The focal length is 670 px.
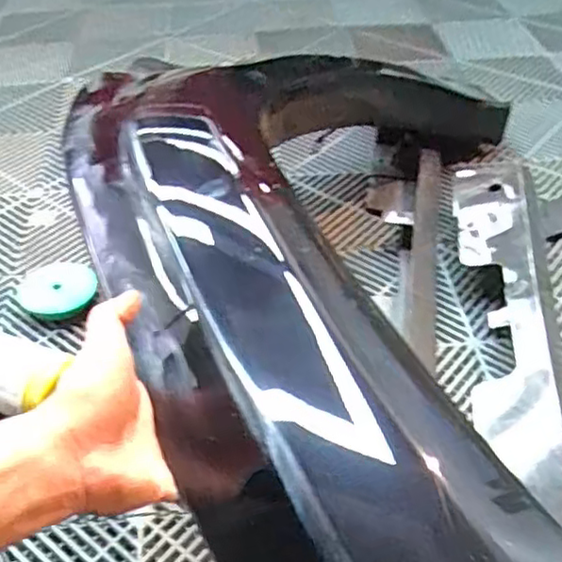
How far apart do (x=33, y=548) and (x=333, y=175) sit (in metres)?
0.71

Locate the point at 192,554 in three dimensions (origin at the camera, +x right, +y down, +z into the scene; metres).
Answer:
(-0.082, 0.256, 0.603)

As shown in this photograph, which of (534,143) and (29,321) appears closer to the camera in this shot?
(29,321)

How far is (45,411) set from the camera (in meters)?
0.34

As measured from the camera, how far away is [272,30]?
160.2cm

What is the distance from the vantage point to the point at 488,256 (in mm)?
877

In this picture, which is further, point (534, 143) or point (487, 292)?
point (534, 143)

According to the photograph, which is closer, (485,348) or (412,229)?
(485,348)

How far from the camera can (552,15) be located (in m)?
1.67

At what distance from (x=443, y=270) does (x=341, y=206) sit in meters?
0.21

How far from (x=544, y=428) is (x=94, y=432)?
14.14 inches

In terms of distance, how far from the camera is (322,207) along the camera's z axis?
1037 millimetres

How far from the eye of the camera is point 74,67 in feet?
5.30

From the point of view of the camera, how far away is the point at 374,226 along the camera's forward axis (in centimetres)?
97.2

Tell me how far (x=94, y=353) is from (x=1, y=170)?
2.754ft

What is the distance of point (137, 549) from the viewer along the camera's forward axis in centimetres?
61.1

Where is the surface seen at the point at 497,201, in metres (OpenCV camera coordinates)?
(0.299, -0.107, 0.933)

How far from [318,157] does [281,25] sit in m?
0.65

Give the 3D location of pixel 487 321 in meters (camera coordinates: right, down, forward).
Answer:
(0.257, 0.052, 0.831)

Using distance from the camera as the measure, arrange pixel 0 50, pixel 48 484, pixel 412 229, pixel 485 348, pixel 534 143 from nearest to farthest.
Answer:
pixel 48 484 < pixel 485 348 < pixel 412 229 < pixel 534 143 < pixel 0 50

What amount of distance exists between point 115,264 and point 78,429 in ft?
0.59

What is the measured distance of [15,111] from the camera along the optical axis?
4.110 feet

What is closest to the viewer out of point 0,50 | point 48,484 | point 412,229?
point 48,484
